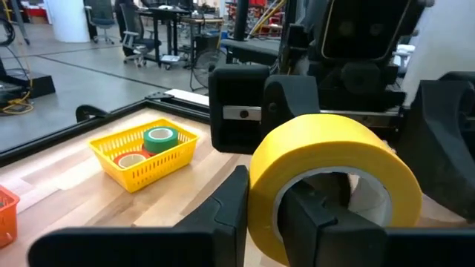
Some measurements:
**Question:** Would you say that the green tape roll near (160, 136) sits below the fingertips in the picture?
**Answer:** no

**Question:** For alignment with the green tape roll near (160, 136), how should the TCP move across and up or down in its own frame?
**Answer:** left by 0.155 meters; down by 0.095 meters

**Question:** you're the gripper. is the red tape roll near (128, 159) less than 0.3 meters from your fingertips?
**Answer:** no

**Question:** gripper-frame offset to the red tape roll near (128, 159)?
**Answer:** left by 0.205 meters; down by 0.124 meters; forward by 0.279 meters

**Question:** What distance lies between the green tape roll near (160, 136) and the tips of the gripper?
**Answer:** ~0.362 meters

